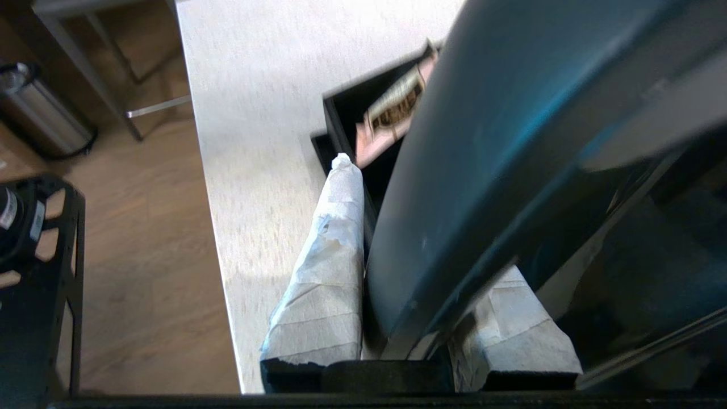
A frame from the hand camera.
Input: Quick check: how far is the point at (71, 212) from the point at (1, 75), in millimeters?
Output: 1254
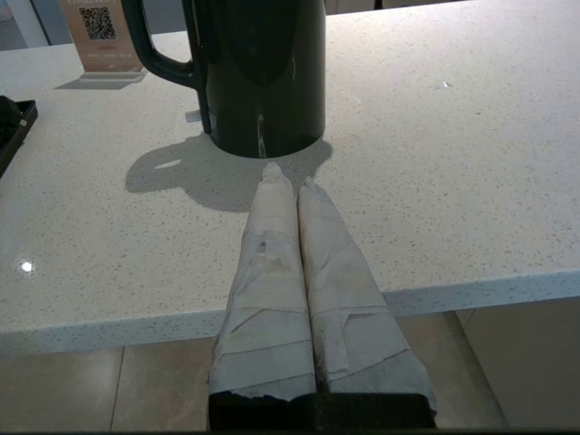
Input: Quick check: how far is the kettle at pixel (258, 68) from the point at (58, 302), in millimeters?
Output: 267
